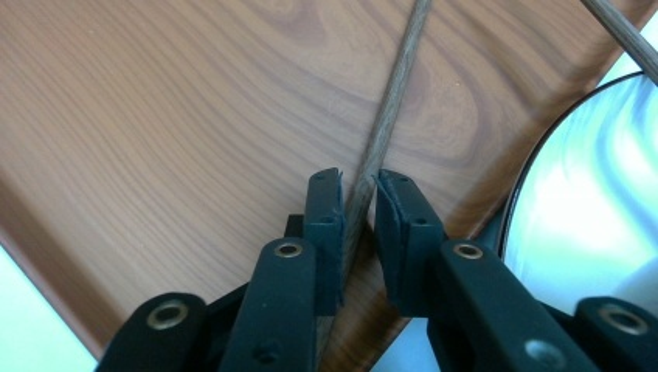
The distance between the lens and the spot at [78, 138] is 11.3 centimetres.
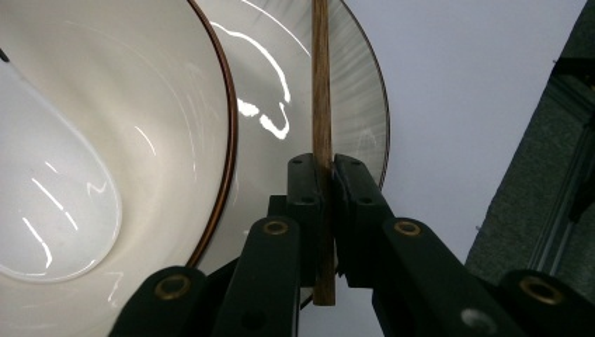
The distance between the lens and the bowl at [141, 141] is 11.6 centimetres.
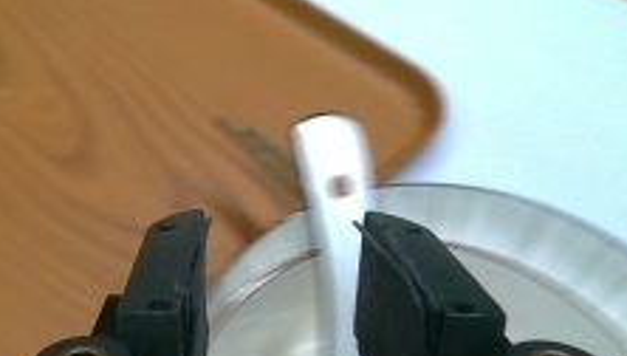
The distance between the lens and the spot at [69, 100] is 27.7 centimetres.
